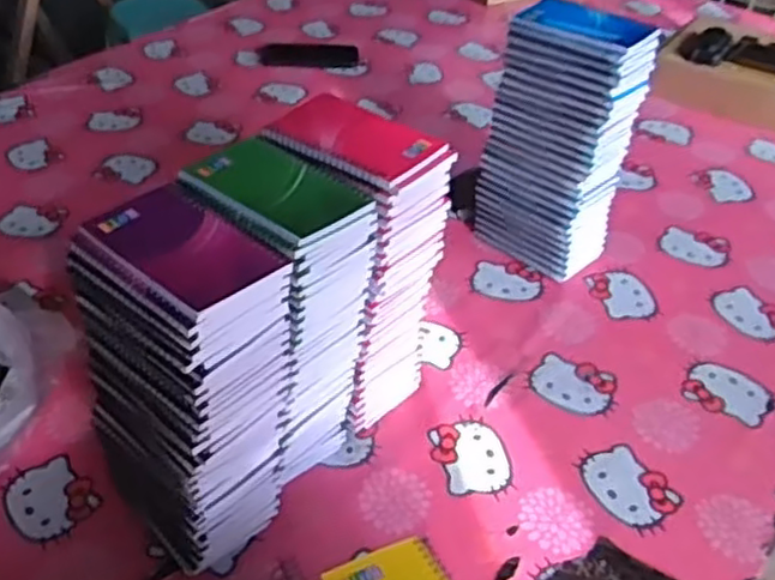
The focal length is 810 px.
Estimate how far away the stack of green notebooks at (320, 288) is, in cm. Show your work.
Endpoints: (237, 142), (341, 448)
True span ≈ 27.3 cm
Span in pixels = √((341 - 237)² + (448 - 142)²) = 323 px
Depth = focal length · true span / span in pixels = 810 · 27.3 / 323 = 68.5 cm
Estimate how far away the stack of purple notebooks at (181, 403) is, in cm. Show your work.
Endpoints: (161, 186), (225, 559)
True span ≈ 29.2 cm
Span in pixels = √((225 - 161)² + (559 - 186)²) = 378 px
Depth = focal length · true span / span in pixels = 810 · 29.2 / 378 = 62.6 cm
